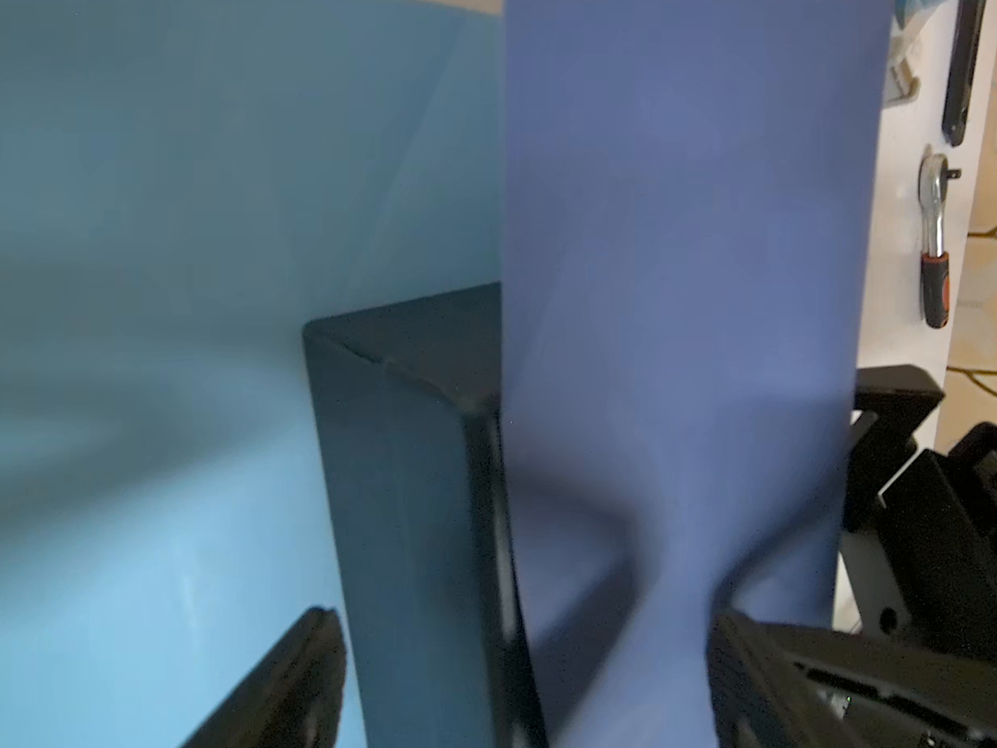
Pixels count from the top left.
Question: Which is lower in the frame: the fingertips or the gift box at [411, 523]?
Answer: The fingertips.

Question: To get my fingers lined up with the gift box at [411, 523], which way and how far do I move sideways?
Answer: Left 0.022 m.

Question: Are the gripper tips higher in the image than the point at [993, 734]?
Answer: Yes.

